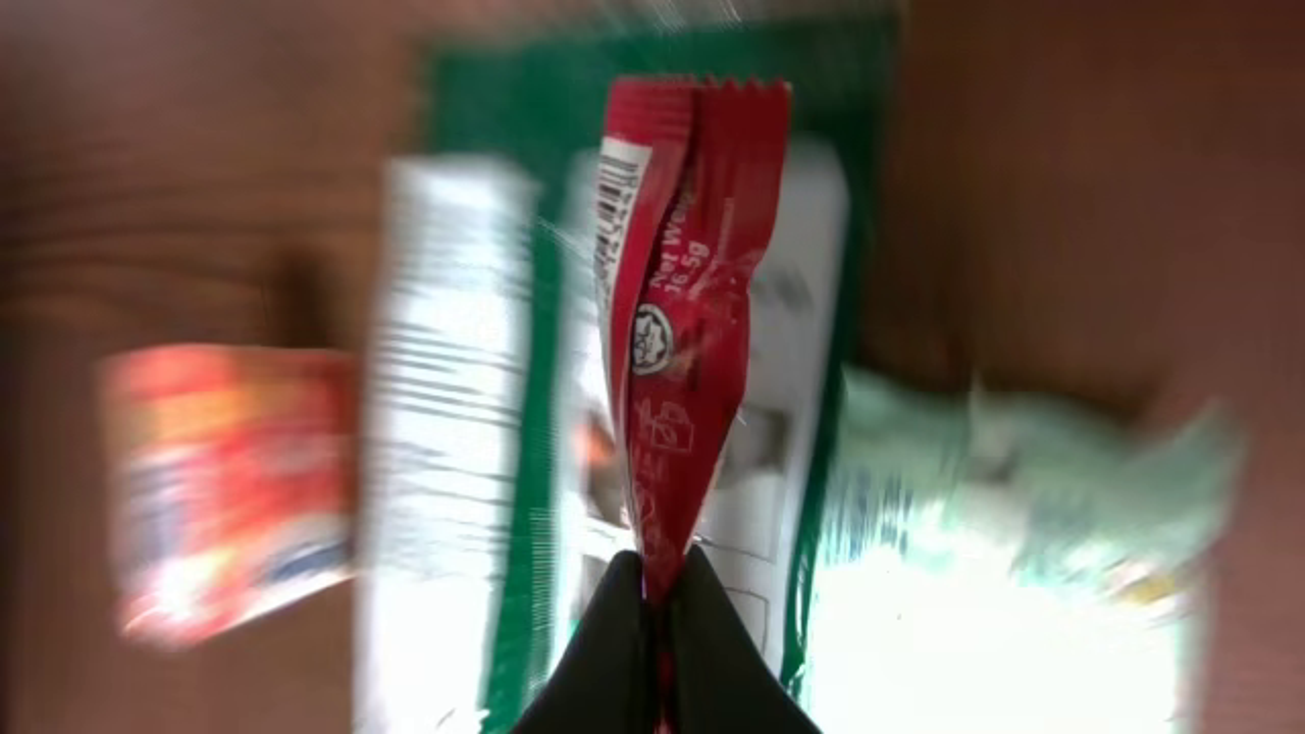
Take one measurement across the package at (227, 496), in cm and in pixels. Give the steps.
Actual span ≈ 7.3 cm
Edges: (227, 347), (227, 626)
Apparent span = 626 − 347 = 279 px
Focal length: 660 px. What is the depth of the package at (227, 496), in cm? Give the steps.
Depth = focal length × actual span / apparent span = 660 × 7.3 / 279 = 17.3 cm
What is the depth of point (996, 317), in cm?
14.7
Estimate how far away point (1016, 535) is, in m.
0.12
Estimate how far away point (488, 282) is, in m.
0.17
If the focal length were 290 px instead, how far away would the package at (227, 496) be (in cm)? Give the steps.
Depth = focal length × actual span / apparent span = 290 × 7.3 / 279 = 7.6 cm
